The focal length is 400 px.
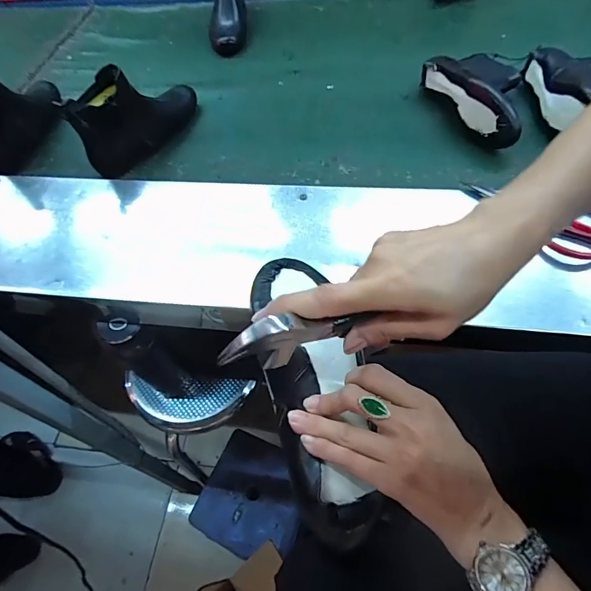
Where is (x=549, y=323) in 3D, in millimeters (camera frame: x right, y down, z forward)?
(293, 32, 463)

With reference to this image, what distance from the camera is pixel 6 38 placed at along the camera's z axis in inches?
47.45

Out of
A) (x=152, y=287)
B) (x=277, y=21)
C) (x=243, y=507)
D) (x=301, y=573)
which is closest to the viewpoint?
(x=301, y=573)

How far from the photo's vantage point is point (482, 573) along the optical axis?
236 millimetres

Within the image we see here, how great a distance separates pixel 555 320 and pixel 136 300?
20.37 inches

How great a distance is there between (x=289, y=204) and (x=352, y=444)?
415mm

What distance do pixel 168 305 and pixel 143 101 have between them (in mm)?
403

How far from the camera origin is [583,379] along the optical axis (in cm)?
44.2

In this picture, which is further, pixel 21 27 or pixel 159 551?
pixel 21 27

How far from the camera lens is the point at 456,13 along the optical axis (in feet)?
3.065

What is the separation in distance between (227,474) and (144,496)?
1.456ft

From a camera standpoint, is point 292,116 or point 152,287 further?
point 292,116

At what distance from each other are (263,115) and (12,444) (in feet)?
3.665

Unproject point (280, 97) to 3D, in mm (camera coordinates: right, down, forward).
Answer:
(-29, -400, 810)

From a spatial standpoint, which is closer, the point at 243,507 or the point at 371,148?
the point at 371,148

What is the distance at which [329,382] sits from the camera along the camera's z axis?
323 millimetres

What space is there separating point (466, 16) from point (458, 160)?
20.14 inches

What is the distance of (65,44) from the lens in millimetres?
1015

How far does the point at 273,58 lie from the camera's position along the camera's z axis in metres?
0.890

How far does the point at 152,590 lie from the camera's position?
0.950 metres

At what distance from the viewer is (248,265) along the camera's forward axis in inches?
21.75

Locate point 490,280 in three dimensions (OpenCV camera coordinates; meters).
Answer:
(0.115, -0.009, 0.237)

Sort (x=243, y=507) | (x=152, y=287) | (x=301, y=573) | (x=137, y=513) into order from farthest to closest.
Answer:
(x=137, y=513)
(x=243, y=507)
(x=152, y=287)
(x=301, y=573)
